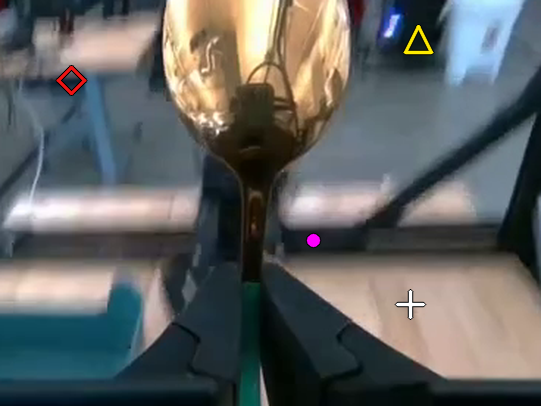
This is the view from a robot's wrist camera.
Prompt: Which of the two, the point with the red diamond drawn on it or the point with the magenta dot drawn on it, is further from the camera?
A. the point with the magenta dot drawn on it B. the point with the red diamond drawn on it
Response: B

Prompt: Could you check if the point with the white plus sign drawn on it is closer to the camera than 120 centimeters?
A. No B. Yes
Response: B

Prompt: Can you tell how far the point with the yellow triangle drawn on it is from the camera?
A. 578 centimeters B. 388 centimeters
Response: B

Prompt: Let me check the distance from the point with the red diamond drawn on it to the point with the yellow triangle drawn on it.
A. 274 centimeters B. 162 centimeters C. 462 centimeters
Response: A

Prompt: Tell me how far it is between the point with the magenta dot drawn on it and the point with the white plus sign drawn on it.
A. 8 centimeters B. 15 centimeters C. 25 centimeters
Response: B

